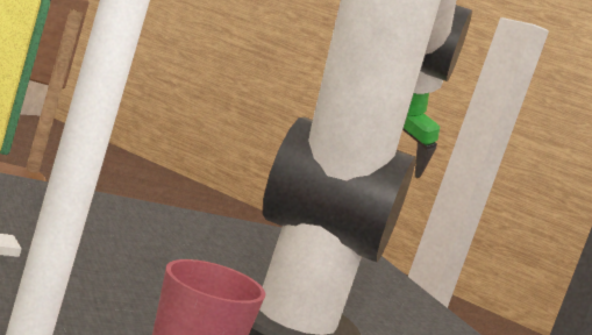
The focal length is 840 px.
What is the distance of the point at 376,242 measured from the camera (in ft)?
2.306

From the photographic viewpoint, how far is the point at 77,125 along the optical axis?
0.453 m

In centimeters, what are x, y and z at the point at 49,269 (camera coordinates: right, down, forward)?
(-13.5, 5.6, 46.7)

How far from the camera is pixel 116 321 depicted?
72.4cm

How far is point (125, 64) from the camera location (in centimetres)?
45.2

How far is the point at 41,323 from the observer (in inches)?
18.66

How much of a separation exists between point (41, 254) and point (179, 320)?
0.349ft

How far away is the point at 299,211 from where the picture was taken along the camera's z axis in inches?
28.17

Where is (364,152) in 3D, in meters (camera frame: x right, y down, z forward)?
(0.057, -0.012, 0.688)

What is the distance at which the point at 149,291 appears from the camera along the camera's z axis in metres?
0.814

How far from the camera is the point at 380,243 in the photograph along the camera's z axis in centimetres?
71.1

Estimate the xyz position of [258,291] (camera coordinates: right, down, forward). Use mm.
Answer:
(-25, 84, 569)

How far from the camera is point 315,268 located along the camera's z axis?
0.725 meters
